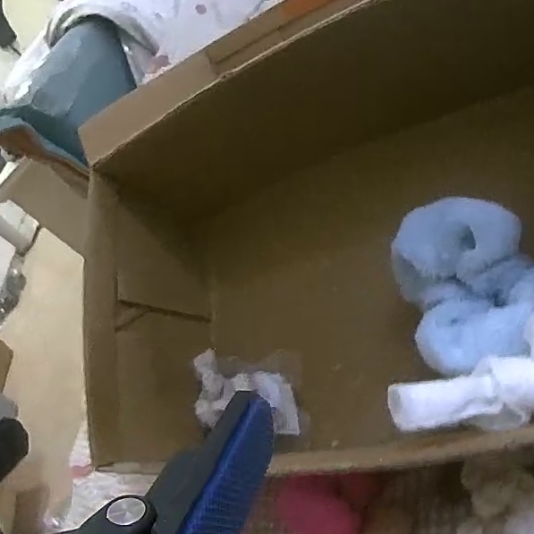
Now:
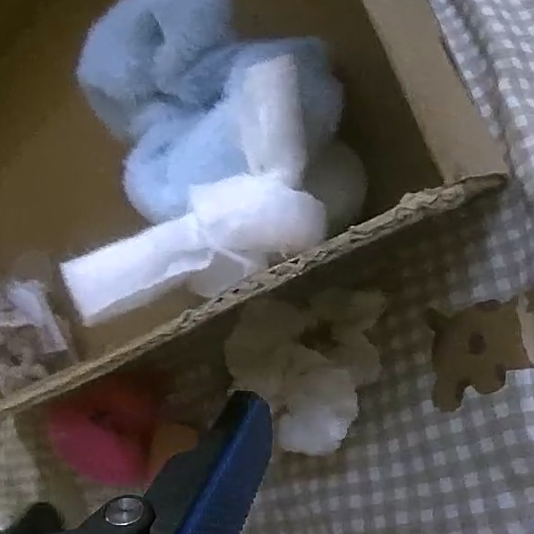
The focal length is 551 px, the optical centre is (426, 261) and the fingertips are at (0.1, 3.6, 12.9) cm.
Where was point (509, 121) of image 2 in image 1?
out of view
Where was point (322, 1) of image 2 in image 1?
out of view
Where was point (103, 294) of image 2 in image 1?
[422, 411]
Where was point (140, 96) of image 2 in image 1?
[441, 277]
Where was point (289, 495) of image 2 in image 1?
out of view
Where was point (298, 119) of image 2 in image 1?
out of view
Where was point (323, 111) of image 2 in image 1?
out of view
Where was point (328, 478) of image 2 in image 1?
out of view
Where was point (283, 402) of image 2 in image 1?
[509, 506]
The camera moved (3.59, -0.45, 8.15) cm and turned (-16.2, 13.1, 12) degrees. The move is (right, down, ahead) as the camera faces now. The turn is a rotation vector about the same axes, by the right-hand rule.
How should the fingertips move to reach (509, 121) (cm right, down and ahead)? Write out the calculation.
Same point in image 1: out of view, so can't triangulate
Estimated depth ≈ 16.2 cm
Right of the camera = (x − centre x) × depth / focal length = (509 − 426) × 16.2 / 551 = 2.4 cm
Down from the camera = (y − centre y) × depth / focal length = (121 − 261) × 16.2 / 551 = -4.1 cm
From the fingertips = (right, down, depth) − fingertips = (2.4, -4.1, 16.2) − (0.1, 3.6, 12.9) = (2.3, -7.7, 3.3) cm
Is that point where the fingertips would close? no
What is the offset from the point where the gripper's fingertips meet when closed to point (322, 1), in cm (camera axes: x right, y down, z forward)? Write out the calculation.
Same point in image 1: out of view, so can't triangulate
Estimated depth ≈ 17.2 cm
Right of the camera ≈ -3.6 cm
Down from the camera ≈ -8.9 cm
From the fingertips = (right, down, depth) − fingertips = (-3.6, -8.9, 17.2) − (0.1, 3.6, 12.9) = (-3.7, -12.5, 4.3) cm
Is that point where the fingertips would close? no
